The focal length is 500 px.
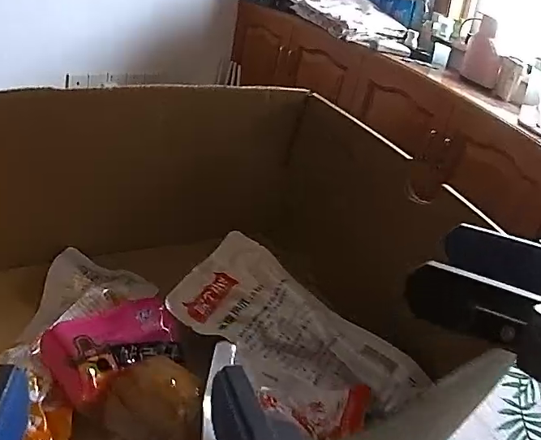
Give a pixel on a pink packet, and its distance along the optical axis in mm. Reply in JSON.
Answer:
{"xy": [110, 338], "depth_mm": 237}

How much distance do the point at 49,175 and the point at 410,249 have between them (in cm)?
22.4

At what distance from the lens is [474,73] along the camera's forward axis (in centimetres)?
154.4

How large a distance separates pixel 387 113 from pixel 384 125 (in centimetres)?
4.3

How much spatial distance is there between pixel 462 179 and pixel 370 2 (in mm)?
844

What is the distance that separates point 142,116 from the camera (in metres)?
0.293

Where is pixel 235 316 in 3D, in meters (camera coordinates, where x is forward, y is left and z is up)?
(0.278, 0.019, -0.054)

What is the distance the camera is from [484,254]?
0.670 feet

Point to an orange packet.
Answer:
[37, 427]

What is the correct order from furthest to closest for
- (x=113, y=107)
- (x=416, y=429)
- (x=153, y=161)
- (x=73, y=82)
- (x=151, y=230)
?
(x=73, y=82), (x=151, y=230), (x=153, y=161), (x=113, y=107), (x=416, y=429)

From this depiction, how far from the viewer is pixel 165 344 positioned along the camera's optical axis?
0.815 ft

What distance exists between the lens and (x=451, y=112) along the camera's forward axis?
1375 millimetres

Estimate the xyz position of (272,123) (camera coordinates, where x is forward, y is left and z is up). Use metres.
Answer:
(0.354, -0.003, 0.068)

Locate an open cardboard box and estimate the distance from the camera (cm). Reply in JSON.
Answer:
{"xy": [45, 167], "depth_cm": 27.3}

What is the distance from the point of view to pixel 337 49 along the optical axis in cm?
169.7

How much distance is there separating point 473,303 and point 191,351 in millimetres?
172

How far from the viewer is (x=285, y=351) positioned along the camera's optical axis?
0.881ft

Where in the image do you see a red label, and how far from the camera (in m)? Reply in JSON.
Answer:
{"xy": [211, 296], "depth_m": 0.282}

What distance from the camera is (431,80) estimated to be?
1.409 m

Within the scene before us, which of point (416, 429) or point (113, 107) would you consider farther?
point (113, 107)
